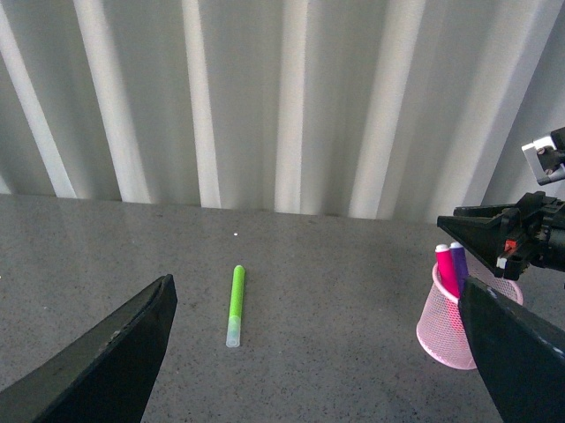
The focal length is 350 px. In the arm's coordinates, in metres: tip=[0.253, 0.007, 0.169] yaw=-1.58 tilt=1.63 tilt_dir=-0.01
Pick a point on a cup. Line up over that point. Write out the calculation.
Cup: at (442, 330)
Where the gripper would land: below the image
Offset right in the image ~ 0.175 m
Offset up in the image ~ 0.208 m
Image right, in the arm's axes = (cos(yaw), sin(yaw)) = (cos(-1.58), sin(-1.58)) = (-0.009, -1.000)
Image up, in the arm's axes = (-sin(yaw), cos(yaw)) = (1.000, -0.009)
Move = offset right * image right + offset up * image up = 0.175 * (-0.009, -1.000) + 0.208 * (1.000, -0.009) = (0.206, -0.177) m
New position = tip + move = (0.253, 0.007) + (0.206, -0.177) = (0.459, -0.170) m
Length of the move = sqrt(0.206**2 + (-0.177)**2) = 0.272 m
Lined up before moving (within 0.02 m)? 0.272 >= 0.02, so no
